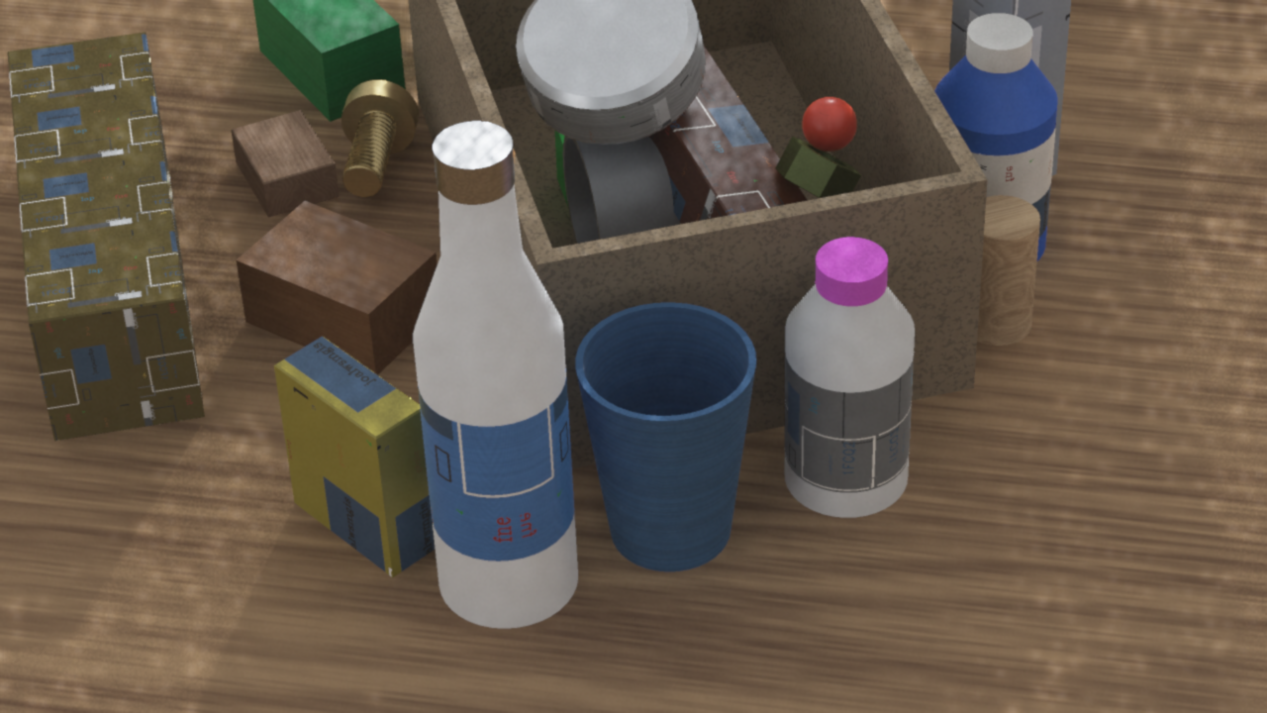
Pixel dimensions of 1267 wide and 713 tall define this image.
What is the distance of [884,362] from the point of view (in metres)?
1.185

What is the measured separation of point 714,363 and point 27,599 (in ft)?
1.023

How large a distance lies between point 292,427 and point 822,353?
0.756 ft

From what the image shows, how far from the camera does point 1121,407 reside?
50.70 inches

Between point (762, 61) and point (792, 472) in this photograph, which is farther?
point (762, 61)

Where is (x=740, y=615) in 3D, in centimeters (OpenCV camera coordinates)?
(4.5, 10.9, 119.6)

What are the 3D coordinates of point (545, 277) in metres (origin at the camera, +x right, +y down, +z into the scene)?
(-0.037, -0.033, 1.193)

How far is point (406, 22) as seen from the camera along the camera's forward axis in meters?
1.541

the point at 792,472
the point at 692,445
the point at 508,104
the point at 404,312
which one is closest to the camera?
the point at 692,445

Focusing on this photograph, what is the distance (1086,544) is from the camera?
1.222 m

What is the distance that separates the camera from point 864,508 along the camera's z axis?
1.236m

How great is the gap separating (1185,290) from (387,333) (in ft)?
1.245

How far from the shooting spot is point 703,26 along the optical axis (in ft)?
4.903

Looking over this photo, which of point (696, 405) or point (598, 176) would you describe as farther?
point (598, 176)

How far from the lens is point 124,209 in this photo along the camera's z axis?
1.305 metres

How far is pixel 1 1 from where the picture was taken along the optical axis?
156.9 cm

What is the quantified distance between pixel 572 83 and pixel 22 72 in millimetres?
292
